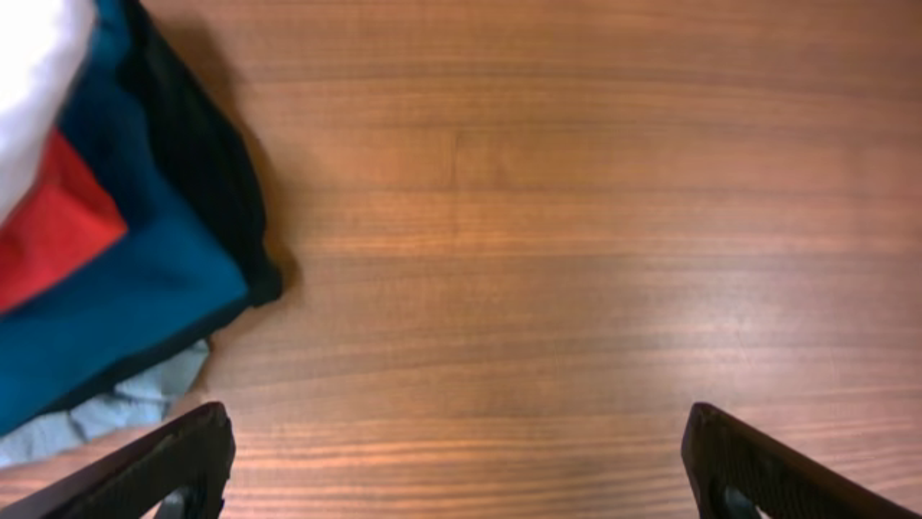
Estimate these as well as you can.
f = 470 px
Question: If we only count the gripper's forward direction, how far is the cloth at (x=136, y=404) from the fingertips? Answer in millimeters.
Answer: 136 mm or so.

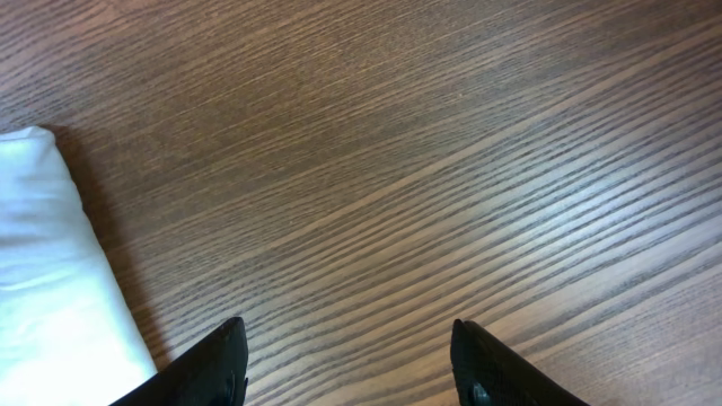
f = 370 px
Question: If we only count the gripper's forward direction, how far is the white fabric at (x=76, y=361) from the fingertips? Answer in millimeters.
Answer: 58 mm or so.

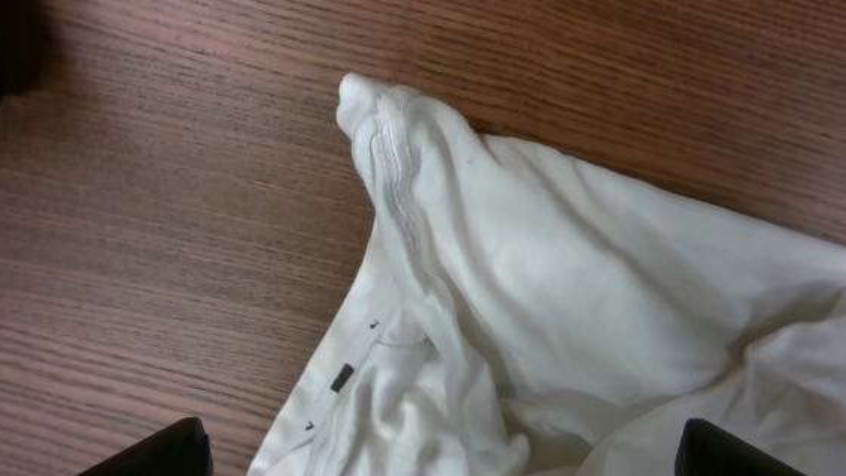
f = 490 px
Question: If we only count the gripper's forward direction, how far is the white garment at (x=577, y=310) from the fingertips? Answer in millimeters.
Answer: 85 mm or so.

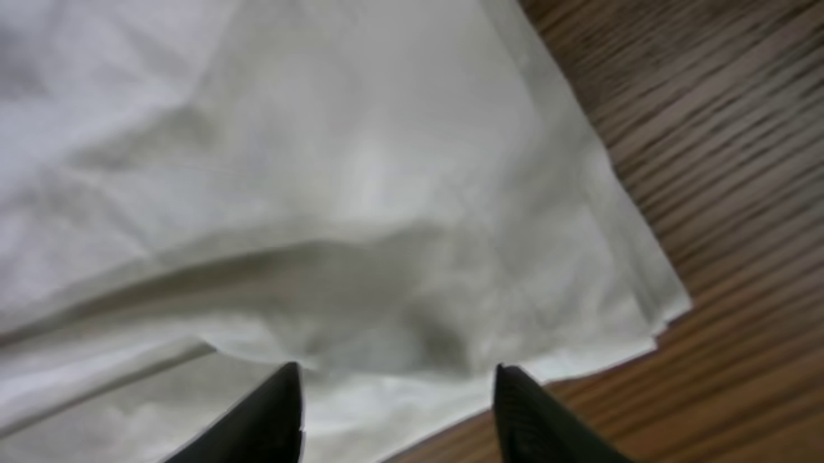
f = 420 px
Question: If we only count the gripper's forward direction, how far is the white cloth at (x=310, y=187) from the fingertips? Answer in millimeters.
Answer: 32 mm or so.

